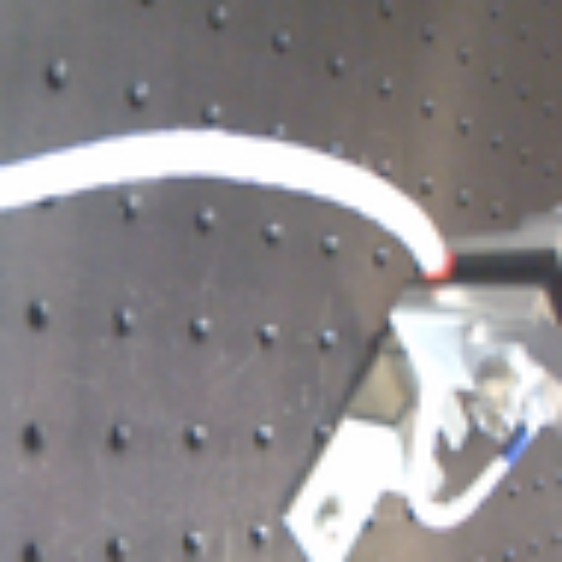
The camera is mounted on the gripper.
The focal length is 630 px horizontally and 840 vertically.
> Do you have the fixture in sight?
yep
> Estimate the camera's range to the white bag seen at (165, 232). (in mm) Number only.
not in view
